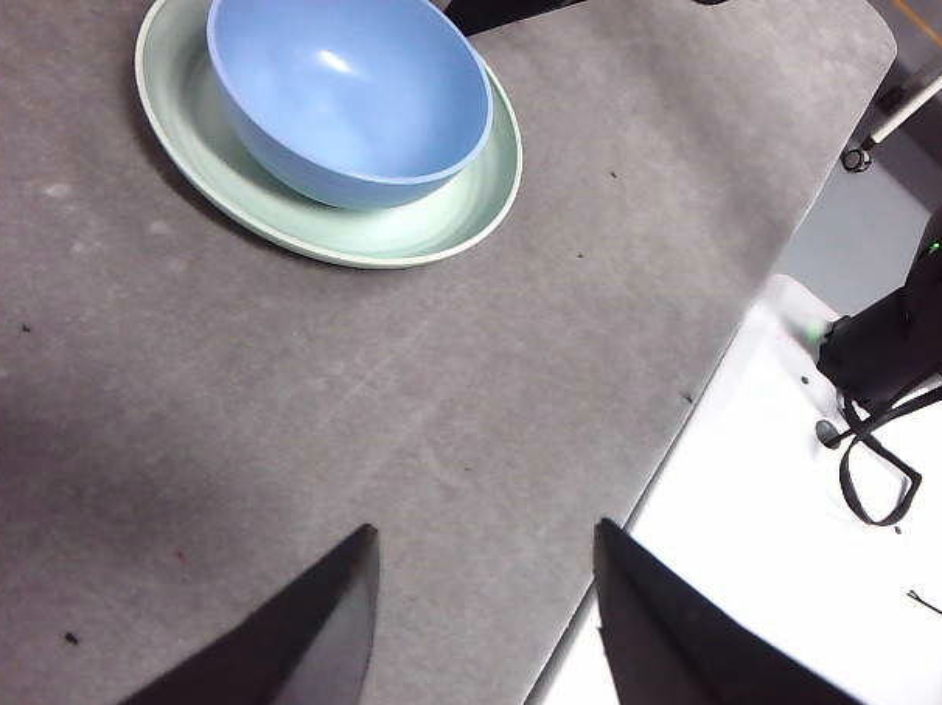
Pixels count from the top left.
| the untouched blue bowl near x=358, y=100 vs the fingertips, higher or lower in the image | Higher. |
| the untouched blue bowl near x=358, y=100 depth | 399 mm. |
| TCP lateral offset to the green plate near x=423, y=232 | Left: 36 mm. |
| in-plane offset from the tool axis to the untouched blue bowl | Left: 75 mm and up: 76 mm. |
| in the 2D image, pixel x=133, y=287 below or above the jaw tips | Above. |
